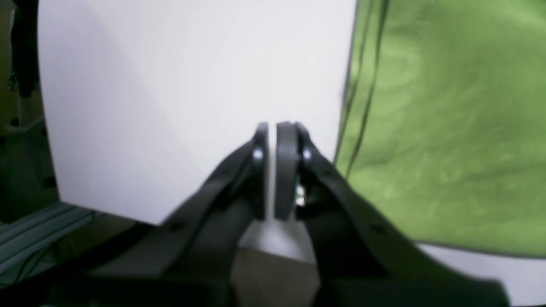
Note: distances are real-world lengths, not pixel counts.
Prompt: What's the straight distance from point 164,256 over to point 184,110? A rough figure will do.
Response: Roughly 13cm.

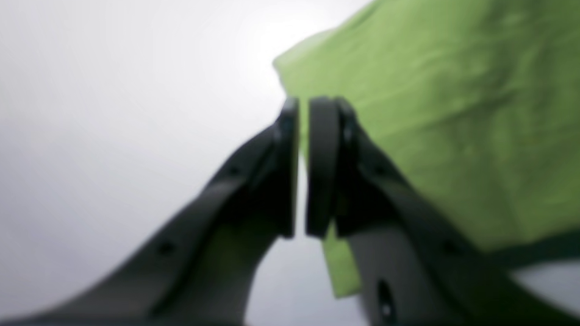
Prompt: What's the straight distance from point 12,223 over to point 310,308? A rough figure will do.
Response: Roughly 28cm.

